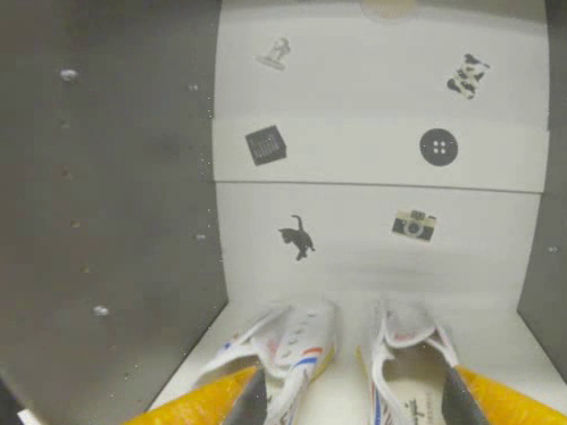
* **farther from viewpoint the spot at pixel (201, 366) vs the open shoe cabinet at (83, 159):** spot at pixel (201, 366)
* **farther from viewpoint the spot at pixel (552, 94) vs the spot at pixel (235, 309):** spot at pixel (235, 309)
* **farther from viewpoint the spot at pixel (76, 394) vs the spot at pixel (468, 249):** spot at pixel (468, 249)
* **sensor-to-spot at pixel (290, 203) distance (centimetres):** 37
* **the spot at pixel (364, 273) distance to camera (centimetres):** 37
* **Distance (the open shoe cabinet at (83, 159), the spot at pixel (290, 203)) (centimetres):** 22
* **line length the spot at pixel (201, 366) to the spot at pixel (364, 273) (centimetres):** 20
